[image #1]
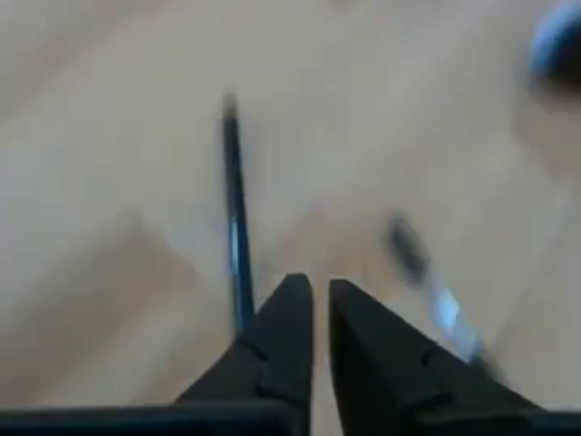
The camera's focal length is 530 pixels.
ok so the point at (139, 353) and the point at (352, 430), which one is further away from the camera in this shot the point at (139, 353)
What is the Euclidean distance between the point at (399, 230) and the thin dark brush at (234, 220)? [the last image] 6.2cm
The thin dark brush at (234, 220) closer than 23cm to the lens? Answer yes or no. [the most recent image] yes
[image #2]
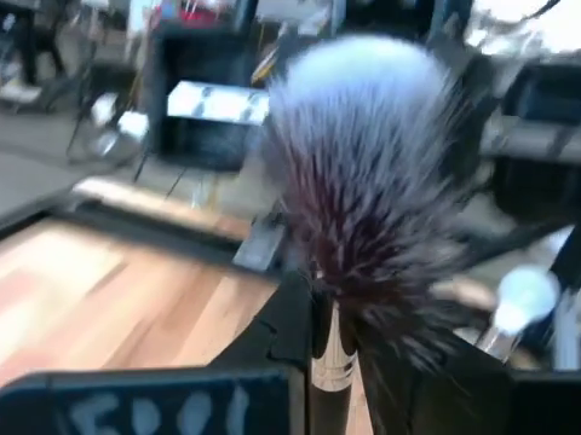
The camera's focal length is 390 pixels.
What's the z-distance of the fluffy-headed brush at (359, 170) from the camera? 7.6cm
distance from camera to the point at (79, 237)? 54.4cm
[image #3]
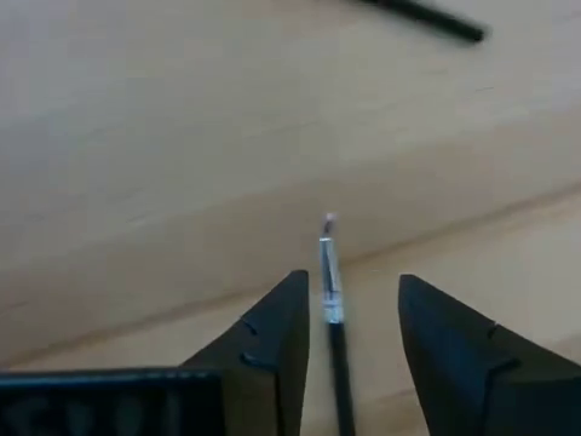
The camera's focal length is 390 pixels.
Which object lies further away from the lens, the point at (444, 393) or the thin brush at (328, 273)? the thin brush at (328, 273)
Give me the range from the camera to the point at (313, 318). 13.4cm
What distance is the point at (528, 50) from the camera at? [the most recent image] 12.1cm
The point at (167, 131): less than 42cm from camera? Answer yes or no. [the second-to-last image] yes
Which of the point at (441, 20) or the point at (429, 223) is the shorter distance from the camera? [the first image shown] the point at (429, 223)
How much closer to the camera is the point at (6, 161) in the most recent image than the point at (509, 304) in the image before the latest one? 30.3cm
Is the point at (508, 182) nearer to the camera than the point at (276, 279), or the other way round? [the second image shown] the point at (508, 182)
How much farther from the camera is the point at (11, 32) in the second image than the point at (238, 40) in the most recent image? 346.2cm
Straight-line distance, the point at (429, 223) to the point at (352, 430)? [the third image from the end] 12.6cm
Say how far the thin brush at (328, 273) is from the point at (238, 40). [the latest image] 7.9cm
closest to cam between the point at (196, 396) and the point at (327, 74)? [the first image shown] the point at (196, 396)
